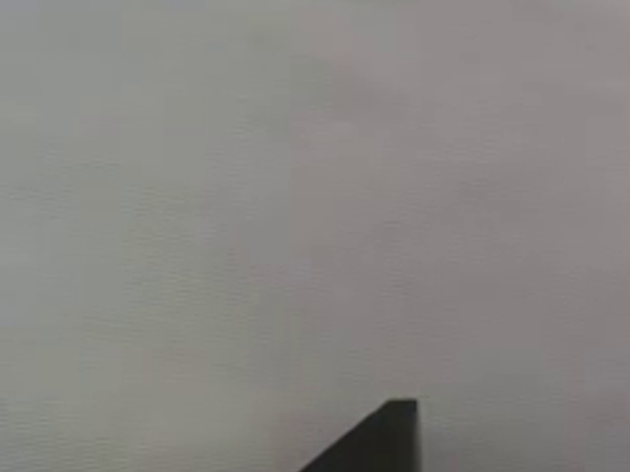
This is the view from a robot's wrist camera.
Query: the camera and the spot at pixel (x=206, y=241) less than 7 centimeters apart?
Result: No.
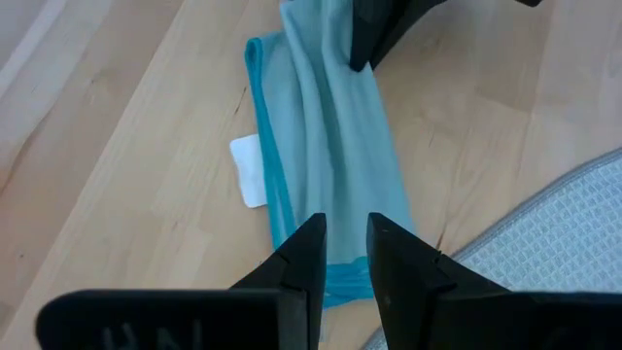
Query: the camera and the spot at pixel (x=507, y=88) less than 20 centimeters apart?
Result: No.
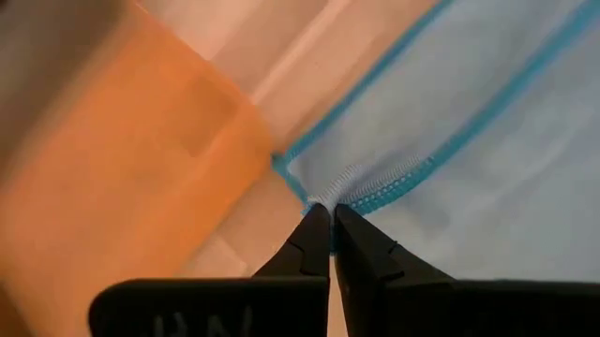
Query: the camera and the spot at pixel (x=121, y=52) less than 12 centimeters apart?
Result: No.
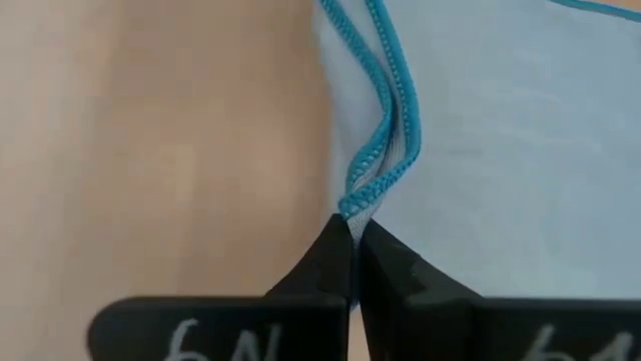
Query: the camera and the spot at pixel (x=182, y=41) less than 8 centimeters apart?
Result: No.
